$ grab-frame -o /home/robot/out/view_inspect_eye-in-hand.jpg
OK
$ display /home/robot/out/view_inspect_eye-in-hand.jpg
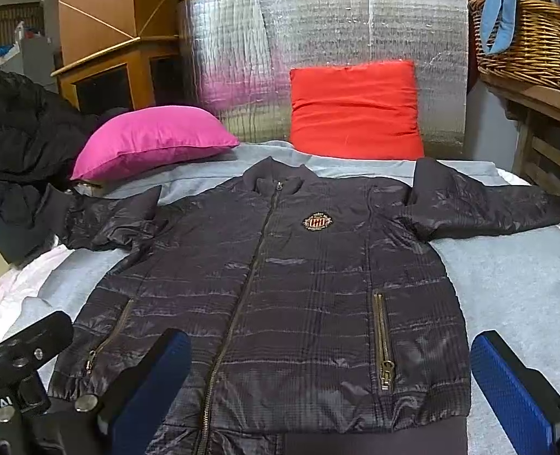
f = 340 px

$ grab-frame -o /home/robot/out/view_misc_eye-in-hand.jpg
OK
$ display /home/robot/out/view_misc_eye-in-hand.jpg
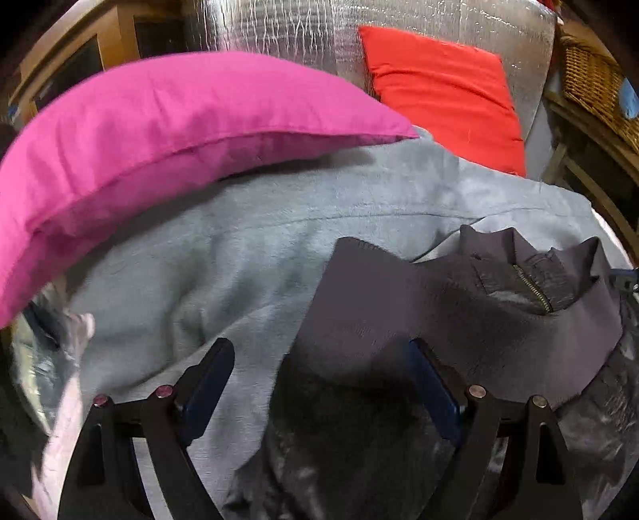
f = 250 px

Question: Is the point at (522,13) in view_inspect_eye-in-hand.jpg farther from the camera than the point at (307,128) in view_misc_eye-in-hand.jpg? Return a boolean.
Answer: true

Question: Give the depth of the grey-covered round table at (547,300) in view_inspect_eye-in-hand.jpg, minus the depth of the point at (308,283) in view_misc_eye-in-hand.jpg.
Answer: 131 mm

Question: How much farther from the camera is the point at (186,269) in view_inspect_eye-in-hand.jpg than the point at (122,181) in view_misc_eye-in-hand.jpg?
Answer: 408 mm

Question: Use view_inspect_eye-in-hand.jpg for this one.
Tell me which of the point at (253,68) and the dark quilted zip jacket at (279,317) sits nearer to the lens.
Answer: the dark quilted zip jacket at (279,317)

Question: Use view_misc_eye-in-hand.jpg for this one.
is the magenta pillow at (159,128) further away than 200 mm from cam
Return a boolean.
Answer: false

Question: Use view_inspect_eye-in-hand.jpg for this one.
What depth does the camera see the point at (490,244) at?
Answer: 457 mm

